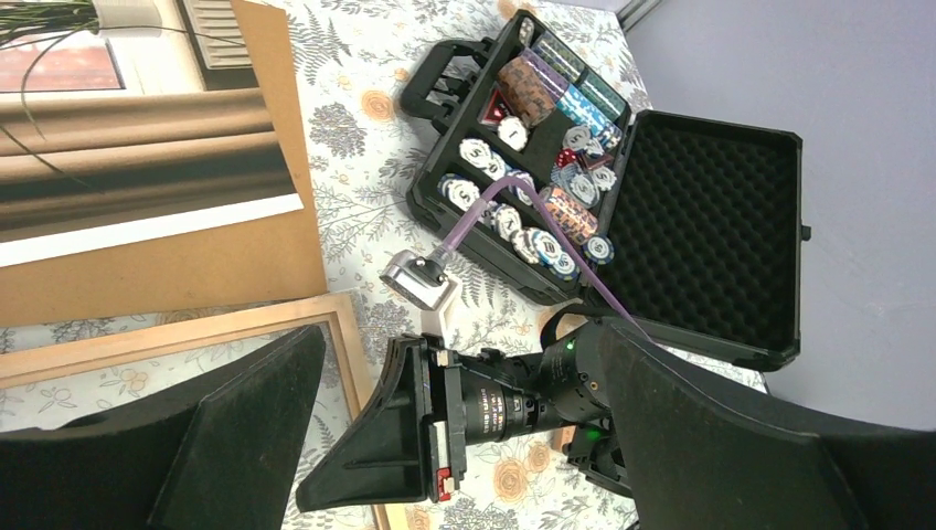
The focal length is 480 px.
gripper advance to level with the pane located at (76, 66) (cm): 27.9
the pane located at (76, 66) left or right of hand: left
